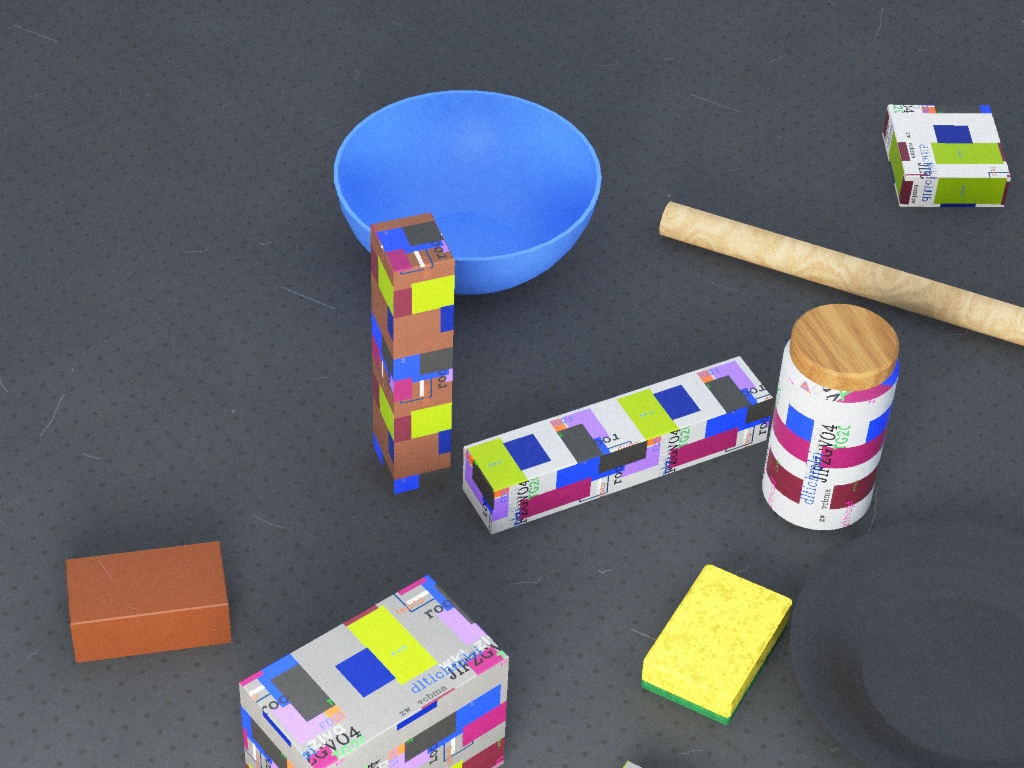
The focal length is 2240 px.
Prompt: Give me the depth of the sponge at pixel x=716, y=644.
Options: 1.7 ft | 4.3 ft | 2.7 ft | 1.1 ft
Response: 4.3 ft

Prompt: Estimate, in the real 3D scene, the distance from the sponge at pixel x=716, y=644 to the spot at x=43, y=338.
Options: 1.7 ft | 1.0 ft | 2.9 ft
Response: 1.7 ft

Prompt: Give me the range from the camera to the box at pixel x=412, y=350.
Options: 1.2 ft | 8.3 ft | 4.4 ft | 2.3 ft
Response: 4.4 ft

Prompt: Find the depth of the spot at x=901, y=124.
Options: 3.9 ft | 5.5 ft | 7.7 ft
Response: 5.5 ft

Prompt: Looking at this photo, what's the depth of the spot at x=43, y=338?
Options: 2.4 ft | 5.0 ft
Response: 5.0 ft

